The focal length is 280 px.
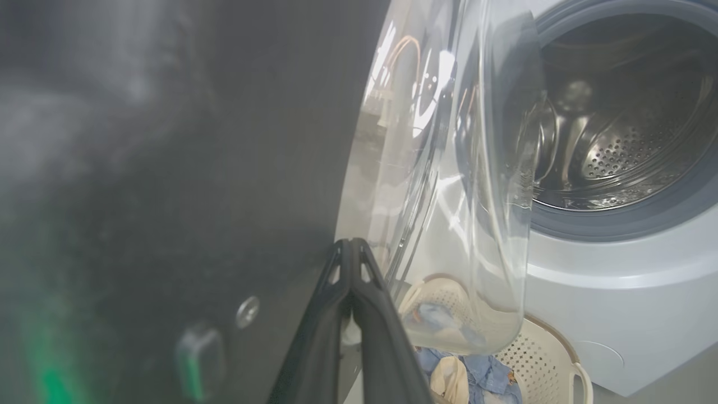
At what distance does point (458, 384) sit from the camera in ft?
1.447

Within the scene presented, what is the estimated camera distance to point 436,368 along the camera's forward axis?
0.462 meters

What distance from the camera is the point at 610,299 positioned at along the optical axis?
1.382 feet

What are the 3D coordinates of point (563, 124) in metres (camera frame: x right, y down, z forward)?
(0.421, -0.146, 0.562)

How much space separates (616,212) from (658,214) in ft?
0.153

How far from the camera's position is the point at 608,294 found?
41.9 centimetres

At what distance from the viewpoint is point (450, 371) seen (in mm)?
456

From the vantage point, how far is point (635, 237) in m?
0.377

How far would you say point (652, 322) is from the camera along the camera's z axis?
403mm

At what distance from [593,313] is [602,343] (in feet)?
0.234

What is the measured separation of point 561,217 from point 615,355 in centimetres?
27.8

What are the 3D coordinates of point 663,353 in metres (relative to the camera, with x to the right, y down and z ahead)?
(0.490, 0.253, 0.414)

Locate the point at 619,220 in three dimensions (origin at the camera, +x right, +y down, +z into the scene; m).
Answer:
(0.369, 0.035, 0.381)

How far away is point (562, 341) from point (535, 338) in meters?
0.044

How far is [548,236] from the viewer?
444 mm

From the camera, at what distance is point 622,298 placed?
412 mm
